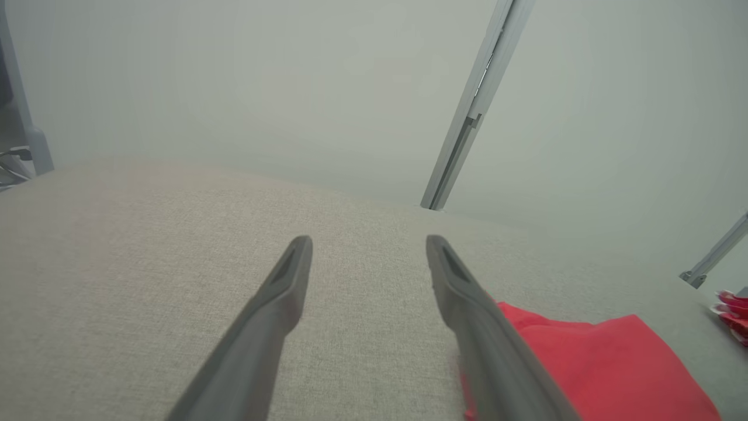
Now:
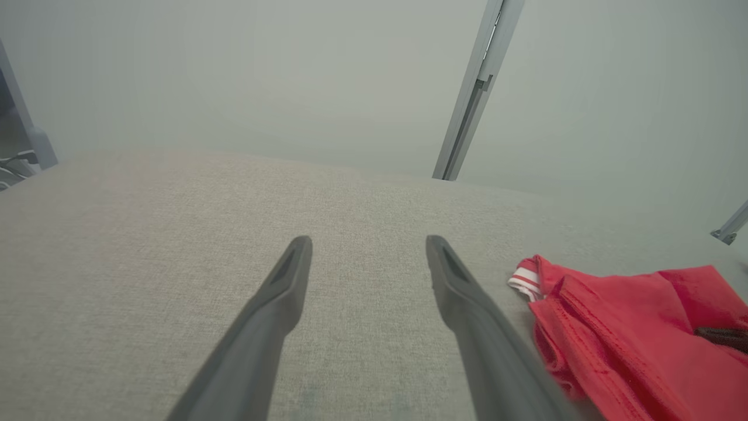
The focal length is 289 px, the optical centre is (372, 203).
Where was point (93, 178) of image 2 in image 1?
[94, 186]
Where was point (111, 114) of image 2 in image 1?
[112, 121]
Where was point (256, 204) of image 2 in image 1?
[251, 223]
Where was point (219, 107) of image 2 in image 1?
[219, 123]
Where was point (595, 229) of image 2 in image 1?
[567, 266]
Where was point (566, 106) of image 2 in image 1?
[549, 147]
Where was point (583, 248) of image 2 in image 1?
[554, 284]
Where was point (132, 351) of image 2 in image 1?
[127, 359]
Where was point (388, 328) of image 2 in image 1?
[366, 351]
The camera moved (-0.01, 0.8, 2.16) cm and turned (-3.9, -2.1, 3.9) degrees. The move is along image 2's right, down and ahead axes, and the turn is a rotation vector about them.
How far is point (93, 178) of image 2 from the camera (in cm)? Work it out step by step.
Match in image 1: (94, 186)
Lens distortion: too large to triangulate
Estimated depth ≈ 29.8 cm
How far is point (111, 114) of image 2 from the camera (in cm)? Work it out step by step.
Match in image 1: (112, 121)
Lens distortion: too large to triangulate
Estimated depth ≈ 61.9 cm
